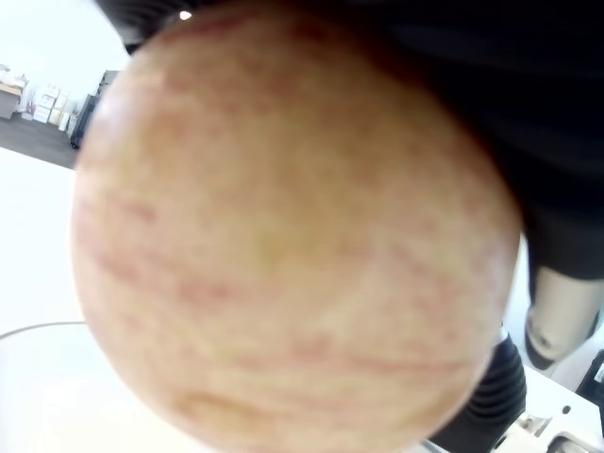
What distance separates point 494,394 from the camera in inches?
7.39

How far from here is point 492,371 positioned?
0.18m

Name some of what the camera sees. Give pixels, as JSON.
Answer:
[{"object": "apple", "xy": [284, 245]}]

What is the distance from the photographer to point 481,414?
0.19 m

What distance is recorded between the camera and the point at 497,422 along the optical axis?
19.0 cm
